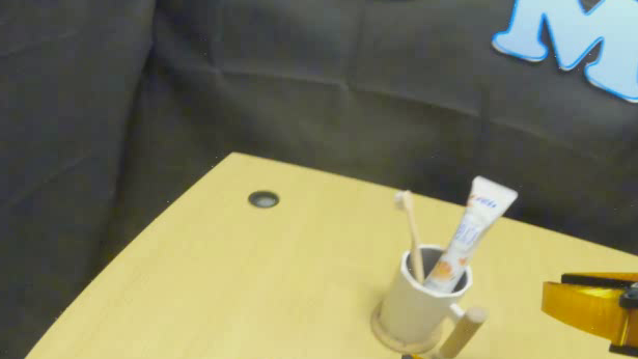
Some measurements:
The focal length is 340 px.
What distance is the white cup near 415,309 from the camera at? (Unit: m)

0.266 metres

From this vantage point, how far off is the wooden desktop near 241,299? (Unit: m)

0.326 metres

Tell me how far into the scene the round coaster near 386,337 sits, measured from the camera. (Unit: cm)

29.5 centimetres

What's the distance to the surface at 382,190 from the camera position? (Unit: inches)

22.4 inches

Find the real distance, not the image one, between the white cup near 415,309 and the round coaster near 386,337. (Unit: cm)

6.1 centimetres

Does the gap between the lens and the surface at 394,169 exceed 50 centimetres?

yes

